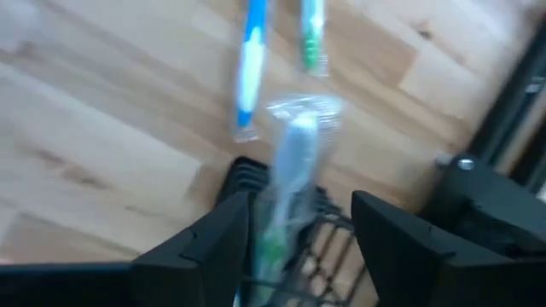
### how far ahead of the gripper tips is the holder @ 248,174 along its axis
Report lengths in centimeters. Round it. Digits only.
10

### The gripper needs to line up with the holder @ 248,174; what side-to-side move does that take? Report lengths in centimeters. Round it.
left: 3

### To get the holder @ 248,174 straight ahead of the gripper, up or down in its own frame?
down

